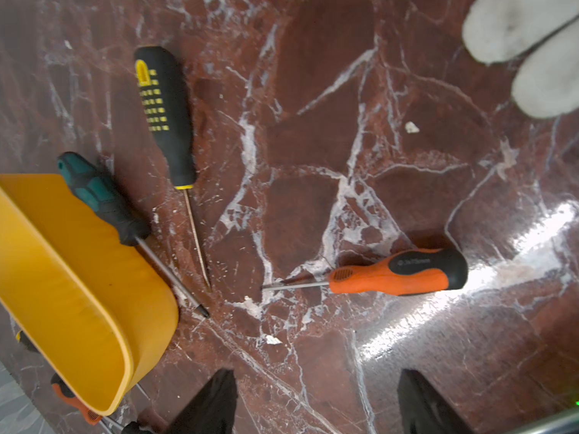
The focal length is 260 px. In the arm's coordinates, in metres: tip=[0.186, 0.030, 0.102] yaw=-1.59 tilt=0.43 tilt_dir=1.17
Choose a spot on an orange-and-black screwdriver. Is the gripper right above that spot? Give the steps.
Orange-and-black screwdriver: at (394, 273)
Where the gripper would land: (366, 279)
Offset right in the picture ≈ 0.017 m
Offset up in the picture ≈ 0.008 m
Picture right, in the arm's axes = (cos(yaw), sin(yaw)) = (cos(-1.59), sin(-1.59)) = (-0.019, -1.000)
Picture up, in the arm's axes = (-sin(yaw), cos(yaw)) = (1.000, -0.019)
Move = offset right · picture right + offset up · picture up = 0.017 · (-0.019, -1.000) + 0.008 · (1.000, -0.019) = (0.008, -0.017) m
Target = tip + move = (0.186, 0.030) + (0.008, -0.017) = (0.194, 0.013) m
Length of the move = √(0.008² + (-0.017)²) = 0.019 m
Lined up (within 0.02 m)? 0.019 < 0.02, so yes
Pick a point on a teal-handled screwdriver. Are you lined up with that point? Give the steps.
Teal-handled screwdriver: at (103, 200)
Where the gripper would land: (366, 279)
Offset right in the picture ≈ -0.250 m
Offset up in the picture ≈ 0.029 m
Picture right, in the arm's axes = (cos(yaw), sin(yaw)) = (cos(-1.59), sin(-1.59)) = (-0.019, -1.000)
Picture up, in the arm's axes = (-sin(yaw), cos(yaw)) = (1.000, -0.019)
Move = offset right · picture right + offset up · picture up = -0.250 · (-0.019, -1.000) + 0.029 · (1.000, -0.019) = (0.034, 0.249) m
Target = tip + move = (0.186, 0.030) + (0.034, 0.249) = (0.220, 0.279) m
Length of the move = √(0.034² + 0.249²) = 0.251 m
Lined up (within 0.02 m)? 0.251 ≥ 0.02, so no
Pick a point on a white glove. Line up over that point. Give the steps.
White glove: at (574, 72)
Where the gripper would land: (366, 279)
Offset right in the picture ≈ 0.084 m
Offset up in the picture ≈ 0.106 m
Picture right, in the arm's axes = (cos(yaw), sin(yaw)) = (cos(-1.59), sin(-1.59)) = (-0.019, -1.000)
Picture up, in the arm's axes = (-sin(yaw), cos(yaw)) = (1.000, -0.019)
Move = offset right · picture right + offset up · picture up = 0.084 · (-0.019, -1.000) + 0.106 · (1.000, -0.019) = (0.104, -0.086) m
Target = tip + move = (0.186, 0.030) + (0.104, -0.086) = (0.290, -0.056) m
Length of the move = √(0.104² + (-0.086)²) = 0.135 m
Lined up before the move (within 0.02 m)? 0.135 ≥ 0.02, so no
